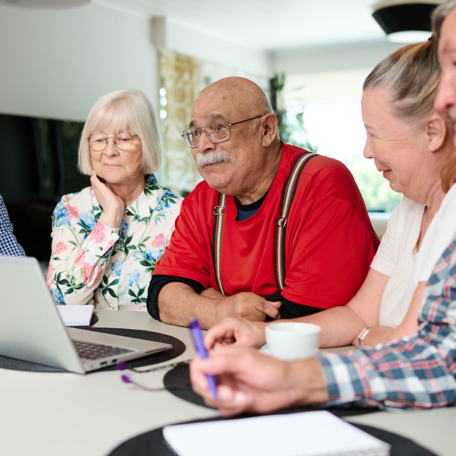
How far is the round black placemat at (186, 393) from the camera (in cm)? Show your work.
Edge pixels: (169, 370), (359, 414)
Physical span ≈ 32.5 cm
Apparent span = √((359 − 169)² + (414 − 370)²) = 195 px
Focal length ≈ 630 px
Distance = focal length × physical span ÷ apparent span = 630 × 32.5 ÷ 195 = 105.0 cm
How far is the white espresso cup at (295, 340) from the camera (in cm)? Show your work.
Edge pixels: (265, 339), (319, 339)
Physical span ≈ 9.1 cm
Apparent span = 319 − 265 = 54 px
Distance = focal length × physical span ÷ apparent span = 630 × 9.1 ÷ 54 = 106.2 cm
